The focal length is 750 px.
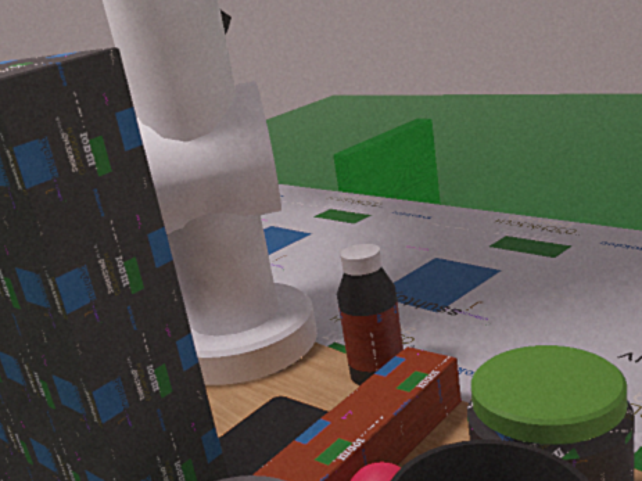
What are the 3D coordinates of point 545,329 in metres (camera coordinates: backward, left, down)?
(-0.643, -0.186, 0.075)

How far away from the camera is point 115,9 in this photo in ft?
1.770

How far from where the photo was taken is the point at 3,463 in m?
0.411

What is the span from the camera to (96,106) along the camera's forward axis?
0.931 feet

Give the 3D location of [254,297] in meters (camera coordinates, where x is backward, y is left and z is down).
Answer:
(-0.642, 0.057, 0.049)

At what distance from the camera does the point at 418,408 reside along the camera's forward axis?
0.512 m

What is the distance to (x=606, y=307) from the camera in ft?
2.176

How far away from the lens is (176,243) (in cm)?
62.4

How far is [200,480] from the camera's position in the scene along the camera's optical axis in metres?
0.346

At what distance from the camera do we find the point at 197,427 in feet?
1.120

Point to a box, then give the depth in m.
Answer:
[370,427], 0.480 m
